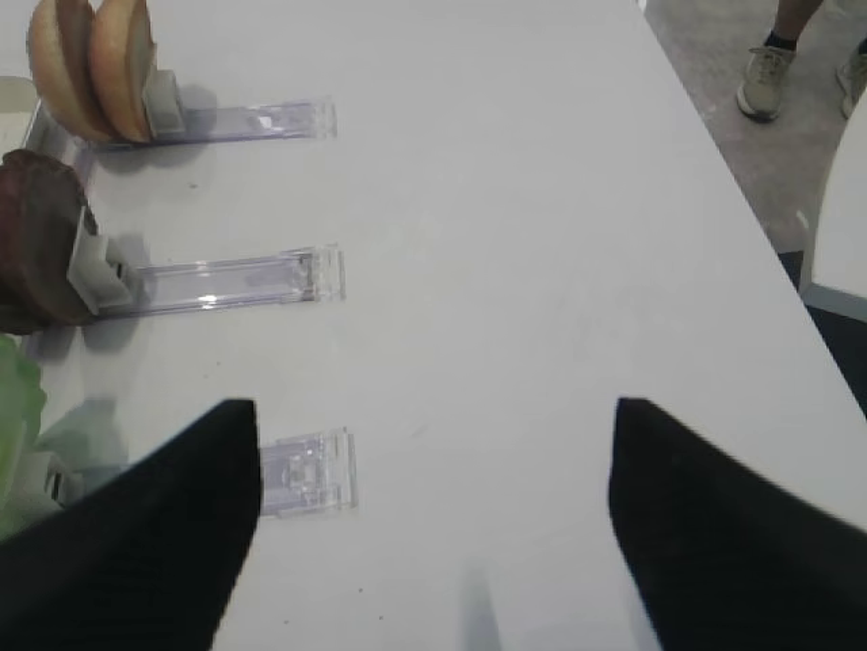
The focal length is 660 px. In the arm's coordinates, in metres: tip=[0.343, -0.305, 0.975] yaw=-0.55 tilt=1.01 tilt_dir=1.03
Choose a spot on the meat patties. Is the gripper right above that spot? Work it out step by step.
Meat patties: at (41, 258)
Where the gripper would land: (435, 635)
Gap right in the picture ≈ -0.172 m
Gap up in the picture ≈ 0.136 m
Picture right, in the arm's axes = (cos(yaw), sin(yaw)) = (cos(-0.55), sin(-0.55)) = (0.853, -0.523)
Picture up, in the arm's axes = (-sin(yaw), cos(yaw)) = (0.523, 0.853)
Move = gap right * picture right + gap up * picture up = -0.172 * (0.853, -0.523) + 0.136 * (0.523, 0.853) = (-0.076, 0.206) m
Target = tip + move = (0.343, -0.305) + (-0.076, 0.206) = (0.267, -0.099) m
Length of the move = sqrt((-0.076)^2 + 0.206^2) = 0.220 m
Lined up (within 0.02 m)? 0.220 >= 0.02, so no
